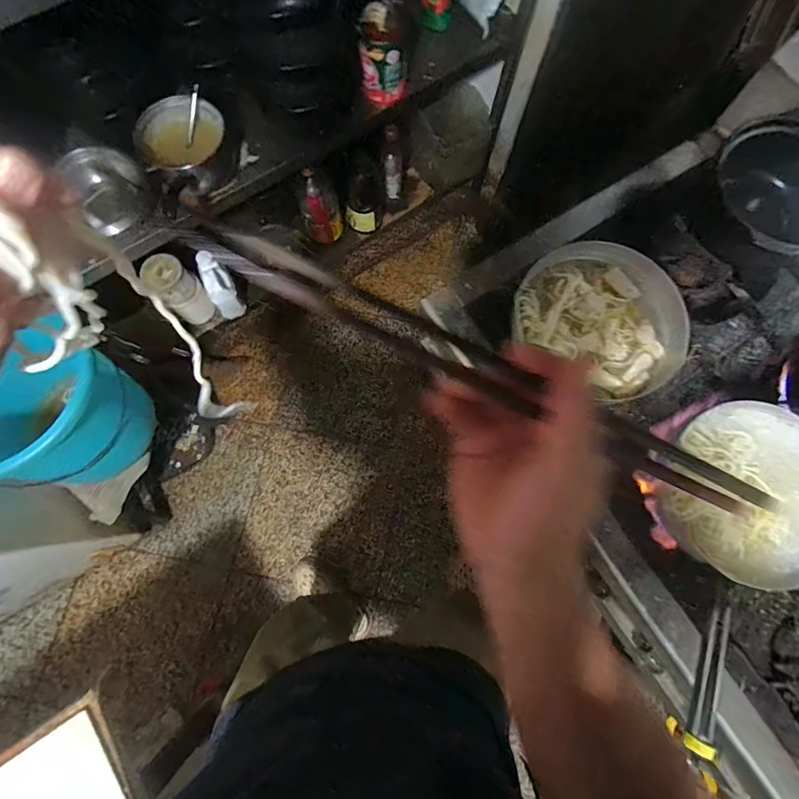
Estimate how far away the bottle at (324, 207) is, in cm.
125.7
